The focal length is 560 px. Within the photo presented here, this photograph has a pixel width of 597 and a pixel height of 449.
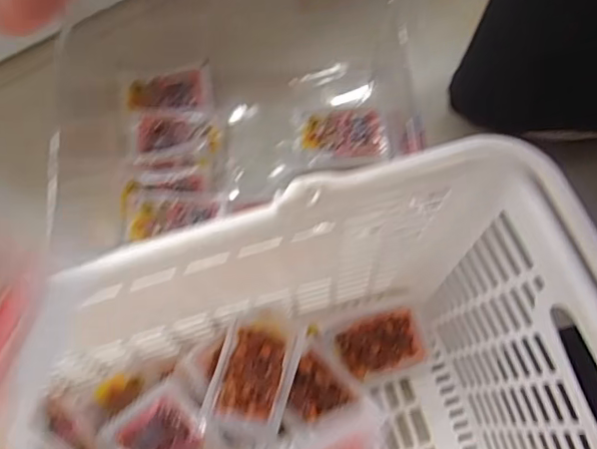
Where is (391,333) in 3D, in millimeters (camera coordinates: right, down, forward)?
(80, 94, 484)

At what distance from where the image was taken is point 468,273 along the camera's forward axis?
0.405 meters

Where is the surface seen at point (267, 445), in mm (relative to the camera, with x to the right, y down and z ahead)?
(-24, 176, 445)

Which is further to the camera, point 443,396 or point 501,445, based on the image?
point 443,396

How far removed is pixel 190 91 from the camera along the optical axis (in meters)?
0.568

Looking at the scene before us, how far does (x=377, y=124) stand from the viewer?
0.555m

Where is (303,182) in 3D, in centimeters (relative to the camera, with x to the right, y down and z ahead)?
(0.3, -2.3, 31.0)

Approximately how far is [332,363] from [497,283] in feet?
0.543

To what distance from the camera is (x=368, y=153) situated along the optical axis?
1.811 ft

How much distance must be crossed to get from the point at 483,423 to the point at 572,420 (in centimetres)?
12.0

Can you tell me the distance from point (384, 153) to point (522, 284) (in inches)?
9.22

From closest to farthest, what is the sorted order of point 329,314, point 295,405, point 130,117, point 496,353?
point 496,353 → point 295,405 → point 329,314 → point 130,117

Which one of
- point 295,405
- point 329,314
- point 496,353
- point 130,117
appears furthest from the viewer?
point 130,117

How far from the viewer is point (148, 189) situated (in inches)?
20.60

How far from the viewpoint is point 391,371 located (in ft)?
1.570

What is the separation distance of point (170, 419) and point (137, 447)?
0.030m

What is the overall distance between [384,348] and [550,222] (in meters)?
0.209

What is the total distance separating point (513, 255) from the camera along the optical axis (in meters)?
0.349

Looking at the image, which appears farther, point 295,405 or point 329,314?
point 329,314

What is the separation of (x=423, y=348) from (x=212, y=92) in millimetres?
324

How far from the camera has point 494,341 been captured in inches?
15.76

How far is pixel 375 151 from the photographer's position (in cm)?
55.1

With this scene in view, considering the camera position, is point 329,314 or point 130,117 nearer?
point 329,314
